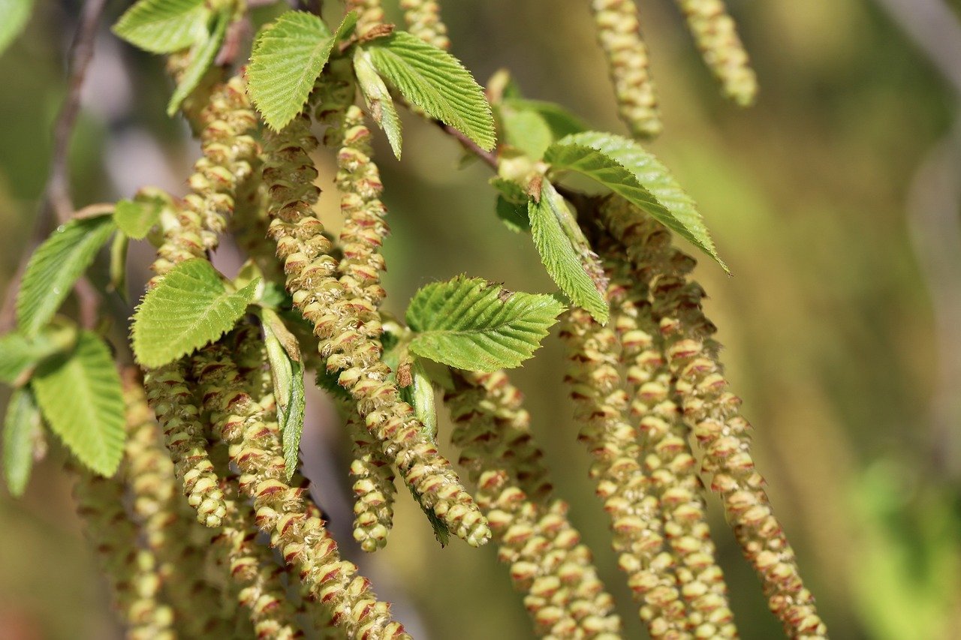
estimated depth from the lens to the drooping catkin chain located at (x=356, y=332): 19.0 cm
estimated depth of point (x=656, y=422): 21.6 cm
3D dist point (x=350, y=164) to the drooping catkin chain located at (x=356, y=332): 2.9 cm
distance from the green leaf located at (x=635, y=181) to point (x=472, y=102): 2.8 cm
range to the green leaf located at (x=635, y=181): 20.3 cm
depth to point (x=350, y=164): 20.2 cm
